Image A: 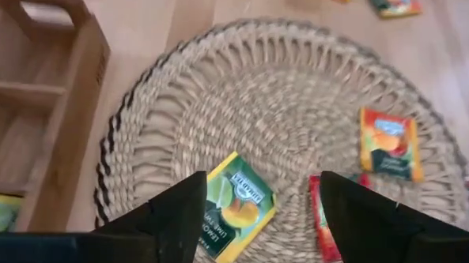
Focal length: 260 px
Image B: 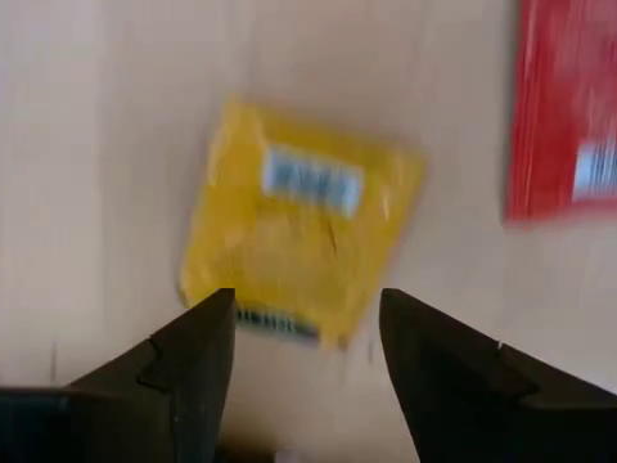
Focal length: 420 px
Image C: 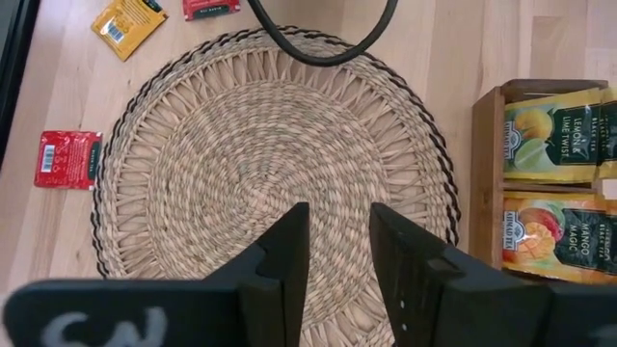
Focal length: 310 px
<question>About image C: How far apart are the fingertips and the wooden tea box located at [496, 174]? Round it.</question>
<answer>20 cm.</answer>
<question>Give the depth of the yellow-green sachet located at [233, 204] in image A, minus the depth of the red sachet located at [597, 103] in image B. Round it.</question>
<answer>10 cm.</answer>
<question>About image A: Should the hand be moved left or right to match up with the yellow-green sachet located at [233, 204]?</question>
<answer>Left.</answer>
